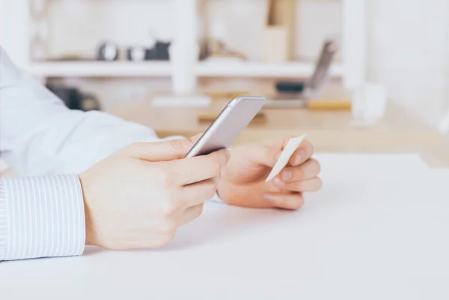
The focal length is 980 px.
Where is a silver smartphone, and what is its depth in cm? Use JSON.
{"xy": [227, 125], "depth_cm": 130.7}
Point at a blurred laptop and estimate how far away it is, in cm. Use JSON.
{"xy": [310, 83], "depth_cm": 259.2}
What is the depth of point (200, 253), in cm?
132.1
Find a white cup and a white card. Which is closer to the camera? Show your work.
White cup: pixel (369, 103), depth ≈ 220.5 cm
White card: pixel (285, 156), depth ≈ 144.1 cm
Depths: 144.1 < 220.5
Closer to the camera: white card
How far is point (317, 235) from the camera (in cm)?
136.9
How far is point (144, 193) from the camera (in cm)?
130.6
